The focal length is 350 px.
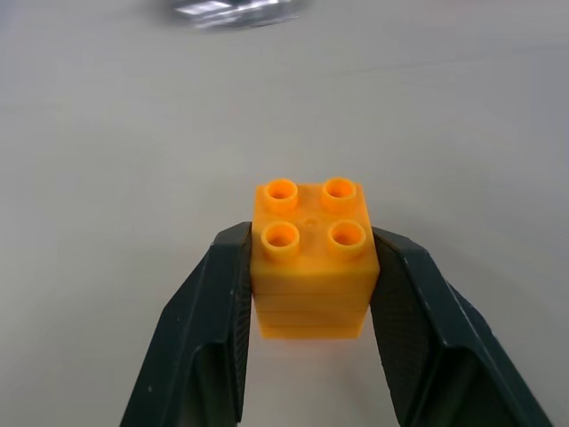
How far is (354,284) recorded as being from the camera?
0.275ft

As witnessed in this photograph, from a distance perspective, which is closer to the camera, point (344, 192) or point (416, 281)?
point (416, 281)

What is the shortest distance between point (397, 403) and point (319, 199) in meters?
0.05

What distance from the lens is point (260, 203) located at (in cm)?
9.7

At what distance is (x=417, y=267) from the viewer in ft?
0.23

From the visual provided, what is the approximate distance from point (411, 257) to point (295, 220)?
3.2 cm

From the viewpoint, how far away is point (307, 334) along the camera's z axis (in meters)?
0.10

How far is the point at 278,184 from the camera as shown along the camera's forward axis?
0.10 metres

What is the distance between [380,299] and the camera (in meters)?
0.08

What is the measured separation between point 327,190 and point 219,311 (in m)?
0.05

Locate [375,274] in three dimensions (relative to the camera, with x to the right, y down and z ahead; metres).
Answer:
(0.021, 0.014, 0.081)

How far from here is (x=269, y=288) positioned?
0.09 metres

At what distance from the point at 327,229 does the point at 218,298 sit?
0.122ft

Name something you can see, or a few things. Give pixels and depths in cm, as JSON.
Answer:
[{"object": "orange-yellow cube", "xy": [311, 259], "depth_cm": 8.4}]

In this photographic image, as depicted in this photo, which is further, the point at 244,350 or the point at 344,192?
the point at 344,192

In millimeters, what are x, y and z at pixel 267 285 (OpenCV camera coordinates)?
(-4, 17, 85)

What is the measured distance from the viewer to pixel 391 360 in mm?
74
